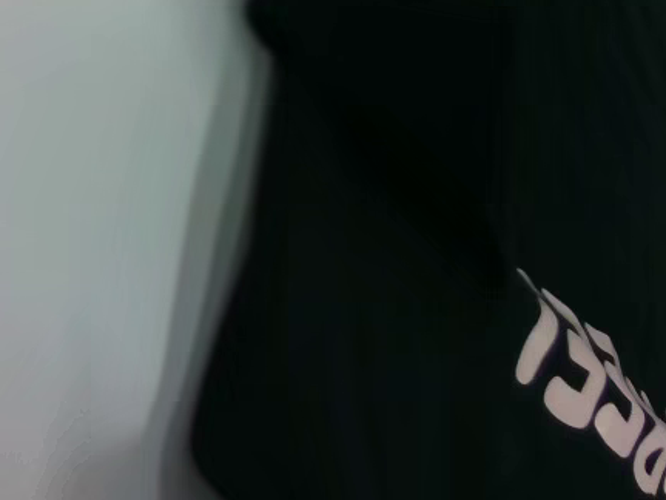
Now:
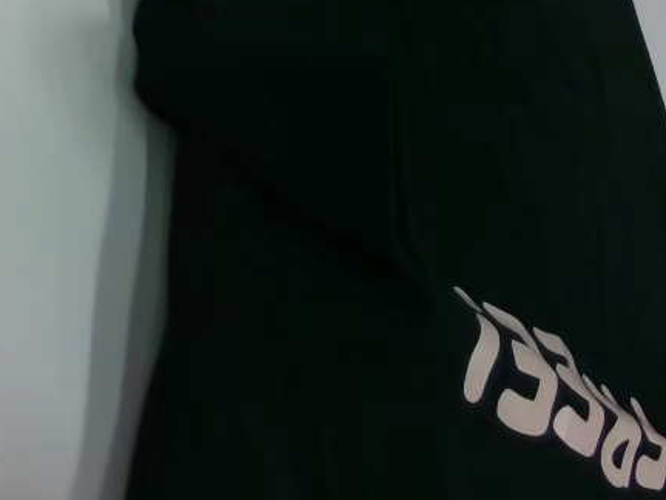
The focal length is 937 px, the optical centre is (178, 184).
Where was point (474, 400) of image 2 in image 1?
[524, 382]
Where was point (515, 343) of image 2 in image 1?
[570, 333]
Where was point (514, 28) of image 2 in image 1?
[601, 24]
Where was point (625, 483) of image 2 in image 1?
[653, 491]
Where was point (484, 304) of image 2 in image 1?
[543, 290]
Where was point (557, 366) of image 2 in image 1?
[605, 363]
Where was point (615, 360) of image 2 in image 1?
[656, 370]
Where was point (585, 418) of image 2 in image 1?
[625, 419]
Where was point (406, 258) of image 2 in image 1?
[494, 222]
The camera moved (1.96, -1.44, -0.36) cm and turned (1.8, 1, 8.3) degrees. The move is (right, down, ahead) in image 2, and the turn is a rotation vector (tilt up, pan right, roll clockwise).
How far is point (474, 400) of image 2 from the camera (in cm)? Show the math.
Match in image 1: (524, 382)
Lens distortion: small
With the camera's turn undone = (524, 382) rotated by (-1.8, -1, -8.3) degrees = (535, 360)
Disparity in x = 535 - 474 = 61 px
Pixels from centre = 535 - 178 = 357 px
Depth = (focal length * move right - pixels from centre * move ahead) / disparity = (937 * 1.96 - 357 * (-0.36)) / 61 = (1836.52 - (-128.52)) / 61 = 1965.04 / 61 = 32.2 cm
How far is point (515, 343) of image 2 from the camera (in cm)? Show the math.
Match in image 1: (570, 333)
Lens distortion: small
With the camera's turn undone = (570, 333) rotated by (-1.8, -1, -8.3) degrees = (572, 305)
Disparity in x = 572 - 515 = 57 px
Pixels from centre = 572 - 178 = 394 px
Depth = (focal length * move right - pixels from centre * move ahead) / disparity = (937 * 1.96 - 394 * (-0.36)) / 57 = (1836.52 - (-141.84)) / 57 = 1978.36 / 57 = 34.7 cm
